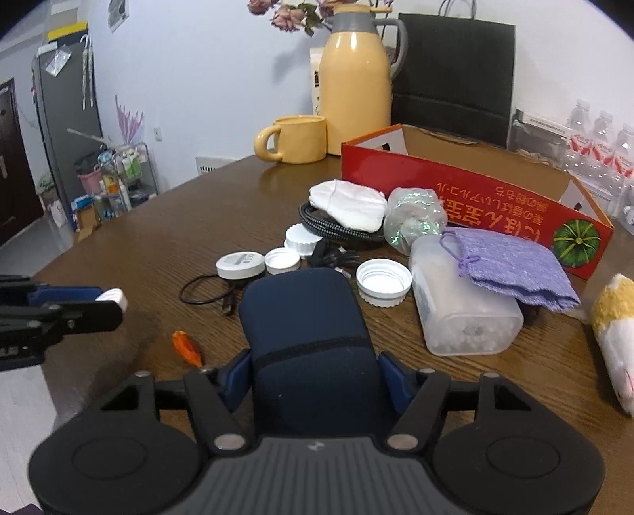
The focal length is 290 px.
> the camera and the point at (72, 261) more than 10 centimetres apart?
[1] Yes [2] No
[1]
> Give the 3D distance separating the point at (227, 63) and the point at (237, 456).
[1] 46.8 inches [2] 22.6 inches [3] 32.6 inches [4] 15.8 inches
[1]
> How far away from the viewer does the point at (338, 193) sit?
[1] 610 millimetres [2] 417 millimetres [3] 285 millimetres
[3]
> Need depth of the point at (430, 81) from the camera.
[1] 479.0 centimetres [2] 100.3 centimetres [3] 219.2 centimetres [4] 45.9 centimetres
[4]
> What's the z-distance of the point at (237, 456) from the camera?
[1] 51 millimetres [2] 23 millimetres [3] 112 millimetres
[1]
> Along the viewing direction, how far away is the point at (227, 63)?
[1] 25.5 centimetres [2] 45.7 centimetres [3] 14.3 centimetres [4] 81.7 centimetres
[4]
